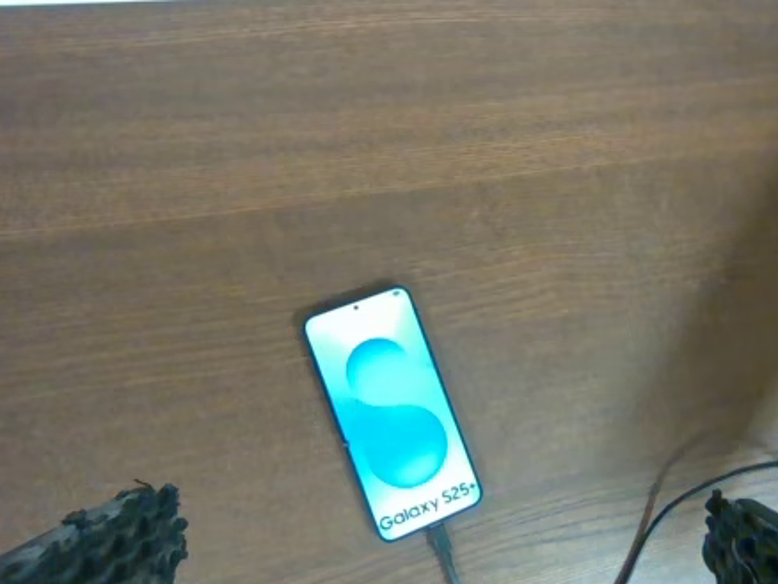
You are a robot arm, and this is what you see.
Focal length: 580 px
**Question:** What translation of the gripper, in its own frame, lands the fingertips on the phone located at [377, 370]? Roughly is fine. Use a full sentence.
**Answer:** The hand-frame displacement from the fingertips to the phone located at [377, 370] is 5 cm left, 13 cm down and 26 cm forward.

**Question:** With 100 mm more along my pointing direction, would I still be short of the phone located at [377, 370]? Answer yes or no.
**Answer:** yes

